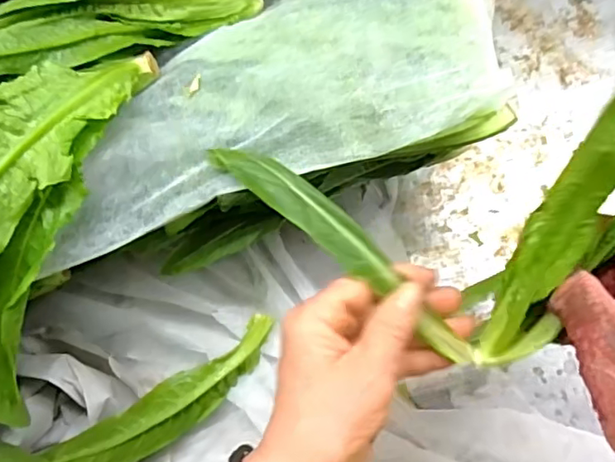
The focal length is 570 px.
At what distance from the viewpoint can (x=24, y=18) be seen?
33.4cm

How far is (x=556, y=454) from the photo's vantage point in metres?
0.408

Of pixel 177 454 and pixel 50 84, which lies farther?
pixel 177 454

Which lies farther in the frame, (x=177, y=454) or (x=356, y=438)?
(x=177, y=454)

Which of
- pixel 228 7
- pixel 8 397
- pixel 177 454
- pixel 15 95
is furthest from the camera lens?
pixel 177 454

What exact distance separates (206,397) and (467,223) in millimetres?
251

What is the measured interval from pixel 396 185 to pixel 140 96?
22.8cm

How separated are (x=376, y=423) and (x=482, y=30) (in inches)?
9.41

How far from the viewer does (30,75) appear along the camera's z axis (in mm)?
320

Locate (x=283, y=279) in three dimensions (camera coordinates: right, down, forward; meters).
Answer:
(-0.019, 0.038, 0.450)

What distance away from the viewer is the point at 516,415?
1.370ft

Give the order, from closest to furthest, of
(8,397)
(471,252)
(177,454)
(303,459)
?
(303,459), (8,397), (177,454), (471,252)

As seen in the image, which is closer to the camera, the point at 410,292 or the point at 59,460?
the point at 410,292

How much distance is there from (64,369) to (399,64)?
12.00 inches

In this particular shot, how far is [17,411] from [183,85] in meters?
0.226

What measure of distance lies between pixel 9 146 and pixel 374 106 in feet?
0.657

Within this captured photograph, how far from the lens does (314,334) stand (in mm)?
293

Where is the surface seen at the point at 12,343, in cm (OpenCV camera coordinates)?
(-17.1, 6.5, 32.7)

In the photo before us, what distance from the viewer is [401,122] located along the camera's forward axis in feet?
1.034

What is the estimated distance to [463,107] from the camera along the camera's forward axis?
0.326m

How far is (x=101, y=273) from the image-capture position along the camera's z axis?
1.500 ft

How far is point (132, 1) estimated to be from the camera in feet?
1.161

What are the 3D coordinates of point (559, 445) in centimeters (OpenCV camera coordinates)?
(17.7, 15.1, 40.9)
